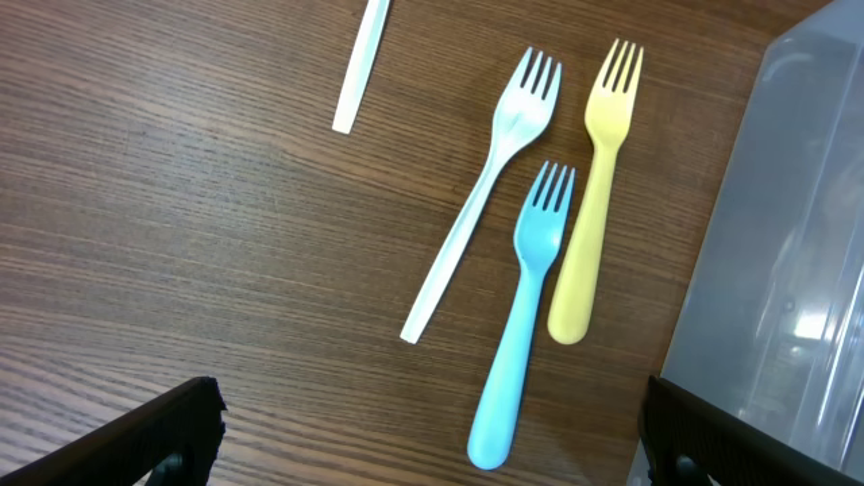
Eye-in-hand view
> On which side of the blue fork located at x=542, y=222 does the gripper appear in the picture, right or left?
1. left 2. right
1.
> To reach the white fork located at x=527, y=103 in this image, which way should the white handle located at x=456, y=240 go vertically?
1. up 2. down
1.
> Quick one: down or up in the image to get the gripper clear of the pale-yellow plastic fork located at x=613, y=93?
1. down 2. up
1.
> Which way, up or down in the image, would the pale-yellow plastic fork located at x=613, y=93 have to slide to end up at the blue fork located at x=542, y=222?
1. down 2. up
1.
